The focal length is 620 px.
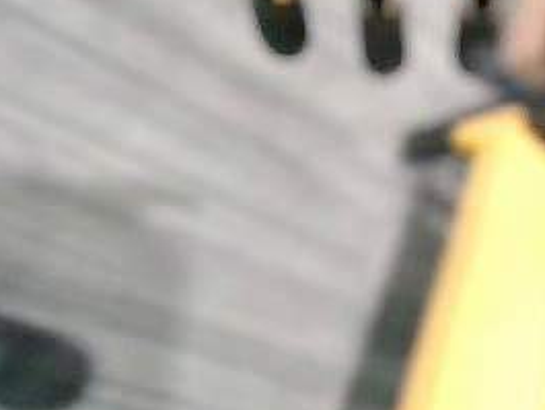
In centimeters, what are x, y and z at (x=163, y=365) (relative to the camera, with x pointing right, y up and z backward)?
(-9.6, -14.8, -61.3)

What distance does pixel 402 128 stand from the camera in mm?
782

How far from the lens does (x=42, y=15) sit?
1.963 feet

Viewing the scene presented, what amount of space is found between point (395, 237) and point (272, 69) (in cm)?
25.0

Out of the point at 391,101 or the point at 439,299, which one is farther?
the point at 391,101

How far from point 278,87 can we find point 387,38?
1.778 feet

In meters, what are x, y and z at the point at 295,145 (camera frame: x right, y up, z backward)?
(0.027, 0.067, -0.702)

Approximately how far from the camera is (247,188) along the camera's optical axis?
2.201ft

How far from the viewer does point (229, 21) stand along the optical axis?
26.86 inches

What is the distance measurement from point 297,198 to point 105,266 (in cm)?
20.7

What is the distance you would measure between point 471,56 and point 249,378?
1.763 ft

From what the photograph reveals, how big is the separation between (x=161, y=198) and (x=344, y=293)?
23.0cm

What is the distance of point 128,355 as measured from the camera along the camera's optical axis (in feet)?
1.97

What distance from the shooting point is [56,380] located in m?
0.57

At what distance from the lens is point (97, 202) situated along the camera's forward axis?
23.72 inches

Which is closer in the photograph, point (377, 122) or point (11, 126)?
point (11, 126)

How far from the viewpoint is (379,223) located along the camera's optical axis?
2.447ft

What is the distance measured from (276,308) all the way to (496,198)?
0.848 feet

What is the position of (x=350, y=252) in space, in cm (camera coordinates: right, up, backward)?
(9.2, -5.5, -72.1)

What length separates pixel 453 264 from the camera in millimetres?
572
